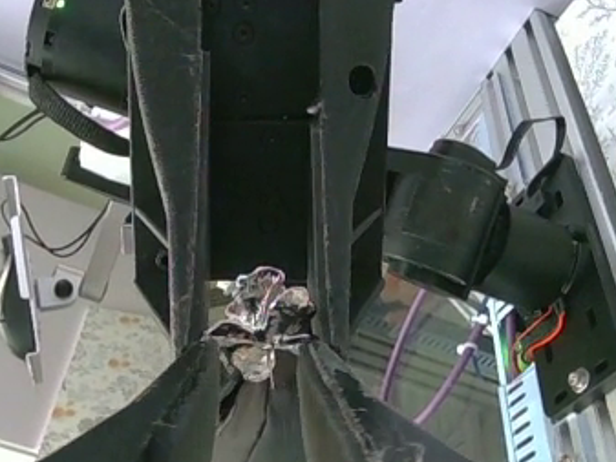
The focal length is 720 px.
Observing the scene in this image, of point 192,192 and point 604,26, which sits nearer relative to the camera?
point 192,192

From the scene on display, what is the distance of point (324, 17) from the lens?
188 millimetres

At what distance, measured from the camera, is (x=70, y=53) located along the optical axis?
271 millimetres

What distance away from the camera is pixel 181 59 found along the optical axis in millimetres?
182

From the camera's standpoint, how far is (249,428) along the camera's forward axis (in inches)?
30.90

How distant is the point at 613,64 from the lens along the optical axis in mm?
543

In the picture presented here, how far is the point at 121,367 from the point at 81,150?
203.4cm

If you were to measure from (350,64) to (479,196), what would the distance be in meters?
0.265

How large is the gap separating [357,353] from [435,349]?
0.180 metres

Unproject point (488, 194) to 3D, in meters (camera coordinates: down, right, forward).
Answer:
(-0.022, 0.108, 0.439)

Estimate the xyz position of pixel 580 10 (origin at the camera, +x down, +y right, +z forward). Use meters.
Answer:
(-0.184, 0.226, 0.616)

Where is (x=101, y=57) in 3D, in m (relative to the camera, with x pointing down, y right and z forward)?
(-0.066, -0.079, 0.272)

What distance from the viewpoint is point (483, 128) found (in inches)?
27.81

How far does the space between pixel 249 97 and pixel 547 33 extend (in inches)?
21.10

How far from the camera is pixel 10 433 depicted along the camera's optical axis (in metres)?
2.146

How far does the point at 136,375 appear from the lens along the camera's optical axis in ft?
7.925

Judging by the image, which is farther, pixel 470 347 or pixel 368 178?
pixel 470 347

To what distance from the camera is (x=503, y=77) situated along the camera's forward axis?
2.310 feet

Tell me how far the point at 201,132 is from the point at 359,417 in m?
0.097

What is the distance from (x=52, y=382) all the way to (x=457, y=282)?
2144 millimetres

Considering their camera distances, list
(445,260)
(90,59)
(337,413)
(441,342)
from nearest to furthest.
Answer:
1. (337,413)
2. (90,59)
3. (445,260)
4. (441,342)

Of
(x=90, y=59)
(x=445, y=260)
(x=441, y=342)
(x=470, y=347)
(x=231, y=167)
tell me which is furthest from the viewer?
(x=441, y=342)

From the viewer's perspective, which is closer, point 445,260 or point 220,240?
point 220,240
